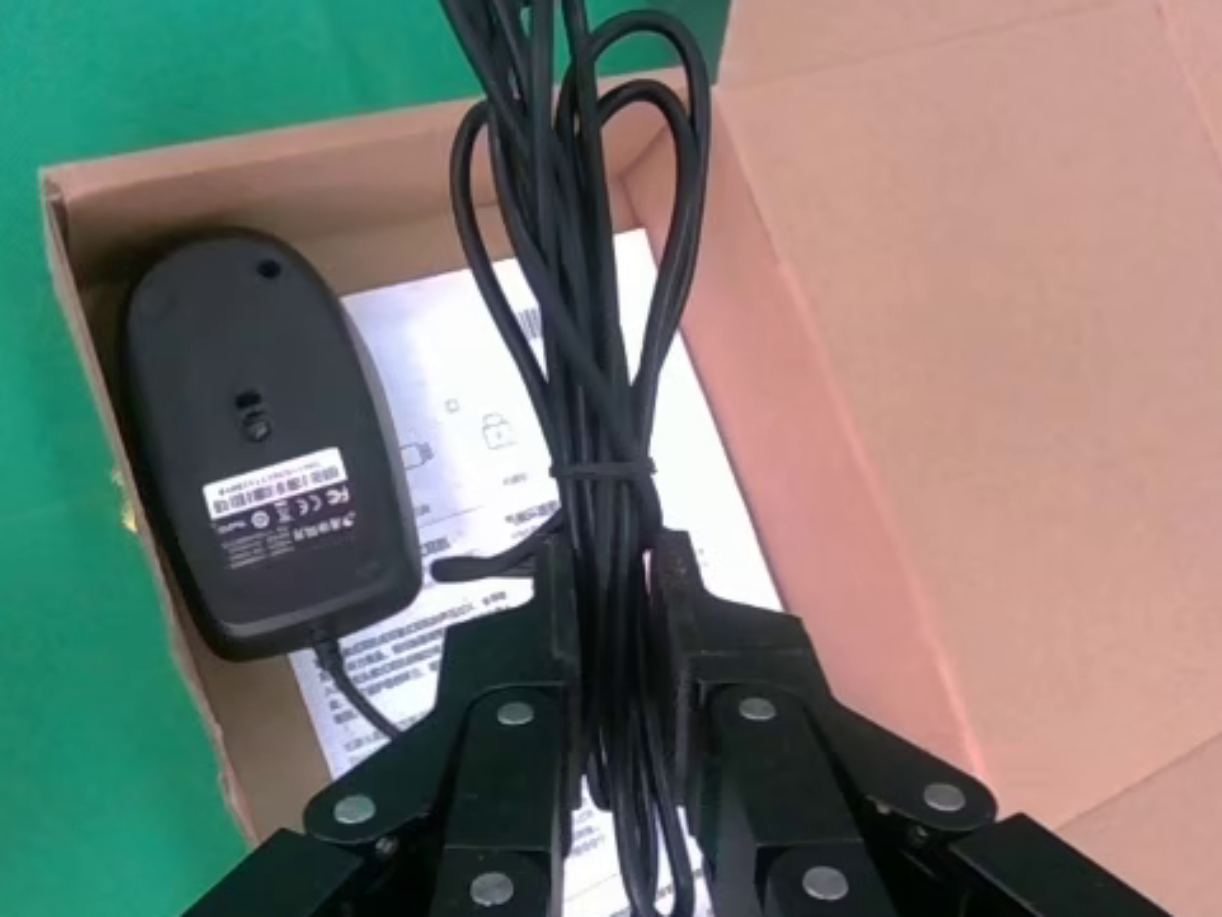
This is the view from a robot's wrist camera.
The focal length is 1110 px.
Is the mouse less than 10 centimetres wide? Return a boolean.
true

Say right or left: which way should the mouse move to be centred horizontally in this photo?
right

